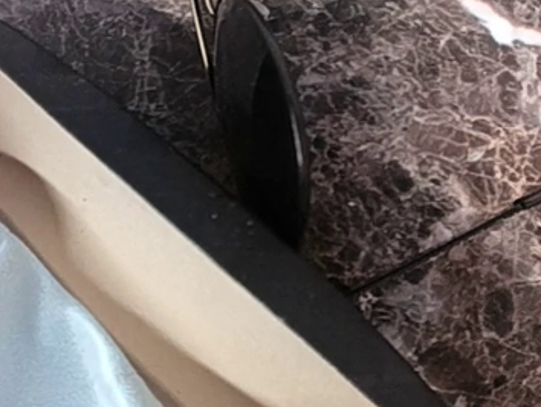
far object pixel (294, 349) vs pixel (205, 81): pixel (205, 81)
range to pixel (508, 34): 4.7 inches
straight-line distance pixel (532, 188) to pixel (508, 34): 1.5 inches
depth at pixel (532, 188): 4.5 inches
